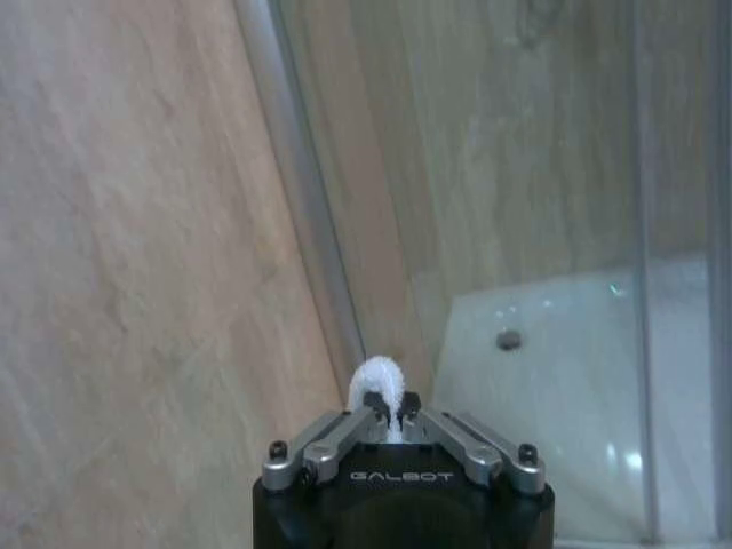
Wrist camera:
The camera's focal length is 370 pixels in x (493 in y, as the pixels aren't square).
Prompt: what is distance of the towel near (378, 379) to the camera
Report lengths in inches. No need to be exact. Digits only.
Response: 7

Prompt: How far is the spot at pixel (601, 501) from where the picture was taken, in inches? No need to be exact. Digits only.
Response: 17

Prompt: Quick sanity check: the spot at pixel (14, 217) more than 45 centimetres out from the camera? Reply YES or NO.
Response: NO

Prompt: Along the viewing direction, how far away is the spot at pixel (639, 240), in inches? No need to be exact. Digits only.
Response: 13

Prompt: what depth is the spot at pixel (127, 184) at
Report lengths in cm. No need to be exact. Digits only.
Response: 25

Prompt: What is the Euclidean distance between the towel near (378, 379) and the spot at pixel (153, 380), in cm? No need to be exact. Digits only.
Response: 17

